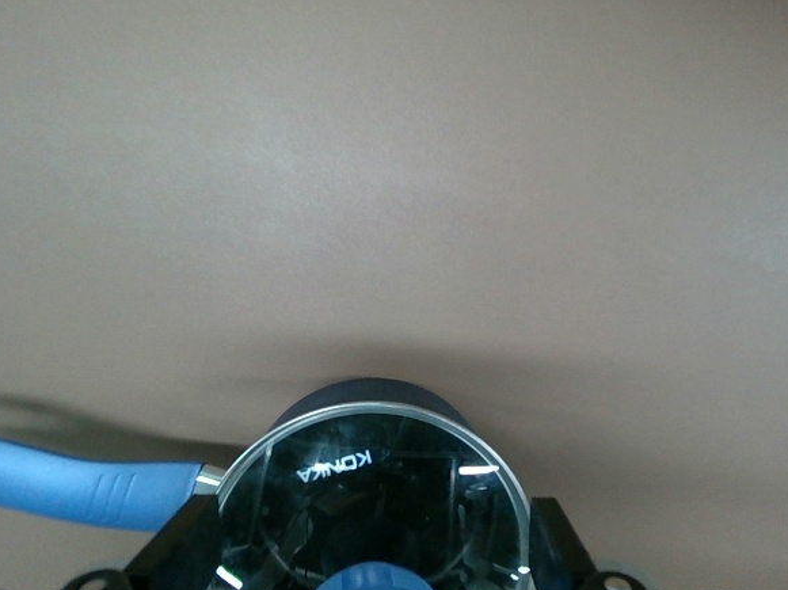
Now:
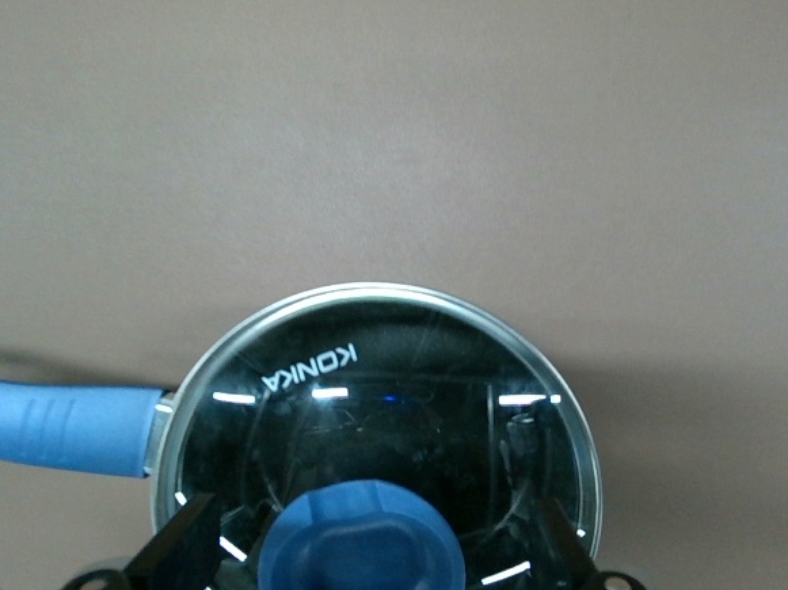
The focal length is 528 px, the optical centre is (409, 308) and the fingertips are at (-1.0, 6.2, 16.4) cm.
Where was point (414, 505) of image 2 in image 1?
[413, 581]
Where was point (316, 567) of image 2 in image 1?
out of view
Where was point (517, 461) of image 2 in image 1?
[470, 521]
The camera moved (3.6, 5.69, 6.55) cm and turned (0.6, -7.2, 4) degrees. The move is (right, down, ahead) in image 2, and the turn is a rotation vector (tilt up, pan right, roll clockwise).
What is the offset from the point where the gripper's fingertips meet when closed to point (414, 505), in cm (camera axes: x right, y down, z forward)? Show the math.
Match in image 1: (413, 581)
Lens distortion: small
Corrected for the turn = (413, 581) rotated by (-0.6, 7.2, -4) degrees = (500, 588)
Disparity in x = 500 − 414 = 86 px
Pixels from centre = 500 − 409 = 91 px
Depth = (focal length × move right − pixels from centre × move ahead) ÷ disparity = (528 × 3.6 − 91 × 6.55) ÷ 86 = (1900.8 − 596.05) ÷ 86 = 1304.75 ÷ 86 = 15.2 cm
Right of the camera = (x − centre x) × depth ÷ focal length = (414 − 409) × 15.2 ÷ 528 = 0.1 cm
Down from the camera = (y − centre y) × depth ÷ focal length = (505 − 308) × 15.2 ÷ 528 = 5.7 cm
From the fingertips = (right, down, depth) − fingertips = (0.1, 5.7, 15.2) − (-1.0, 6.2, 16.4) = (1.1, -0.5, -1.2) cm
Between the fingers? yes
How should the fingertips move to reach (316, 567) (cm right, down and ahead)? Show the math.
Match in image 1: out of view, so can't triangulate
Depth by eye ≈ 15.2 cm
Right of the camera = (x − centre x) × depth ÷ focal length = (316 − 409) × 15.2 ÷ 528 = -2.7 cm
Down from the camera = (y − centre y) × depth ÷ focal length = (567 − 308) × 15.2 ÷ 528 = 7.5 cm
From the fingertips = (right, down, depth) − fingertips = (-2.7, 7.5, 15.2) − (-1.0, 6.2, 16.4) = (-1.7, 1.3, -1.2) cm
Between the fingers? maybe
